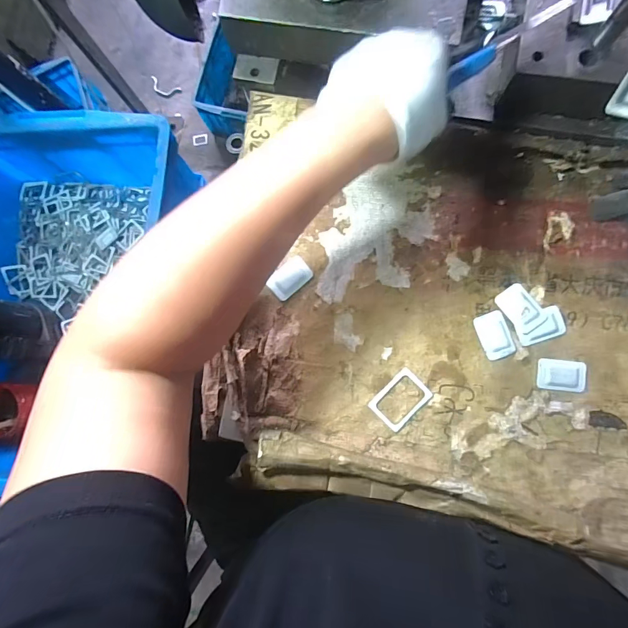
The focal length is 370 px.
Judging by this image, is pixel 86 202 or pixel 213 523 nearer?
pixel 213 523

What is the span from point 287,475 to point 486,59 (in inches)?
13.57

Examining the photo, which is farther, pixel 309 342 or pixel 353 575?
pixel 309 342

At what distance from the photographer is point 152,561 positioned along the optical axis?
0.539 ft

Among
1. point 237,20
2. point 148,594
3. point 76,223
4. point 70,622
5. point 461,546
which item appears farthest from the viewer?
point 76,223

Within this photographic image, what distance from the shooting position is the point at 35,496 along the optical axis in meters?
0.160

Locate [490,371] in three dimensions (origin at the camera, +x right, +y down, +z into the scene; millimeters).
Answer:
(158, 51, 329)

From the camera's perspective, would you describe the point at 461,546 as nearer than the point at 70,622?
No

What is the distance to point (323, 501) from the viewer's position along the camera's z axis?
0.278 meters

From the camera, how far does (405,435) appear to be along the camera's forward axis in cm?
33.0

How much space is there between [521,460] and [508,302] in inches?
5.43

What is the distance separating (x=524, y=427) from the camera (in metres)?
0.323

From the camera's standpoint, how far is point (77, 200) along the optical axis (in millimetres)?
630

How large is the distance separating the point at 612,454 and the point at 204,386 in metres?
0.366

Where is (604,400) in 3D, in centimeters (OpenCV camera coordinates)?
(25.1, 7.5, 32.0)

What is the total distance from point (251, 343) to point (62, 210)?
0.513 m

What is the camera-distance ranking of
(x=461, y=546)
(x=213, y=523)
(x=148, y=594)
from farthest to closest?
1. (x=213, y=523)
2. (x=461, y=546)
3. (x=148, y=594)

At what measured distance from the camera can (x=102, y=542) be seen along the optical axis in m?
0.153

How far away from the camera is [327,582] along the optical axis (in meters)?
0.203

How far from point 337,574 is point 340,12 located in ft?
1.326

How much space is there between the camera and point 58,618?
0.134 m

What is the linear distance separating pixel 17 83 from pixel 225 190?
0.535 meters

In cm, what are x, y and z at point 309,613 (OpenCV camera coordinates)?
(-0.2, 15.1, 18.7)
